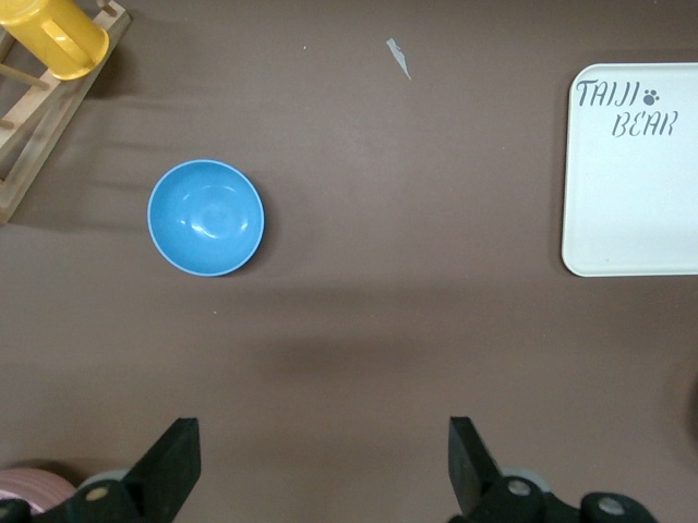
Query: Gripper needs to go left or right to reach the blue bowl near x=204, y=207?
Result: The answer is left.
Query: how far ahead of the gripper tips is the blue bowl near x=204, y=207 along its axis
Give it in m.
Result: Around 0.365 m forward.
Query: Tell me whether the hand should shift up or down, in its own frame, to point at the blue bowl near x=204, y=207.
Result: Shift up.
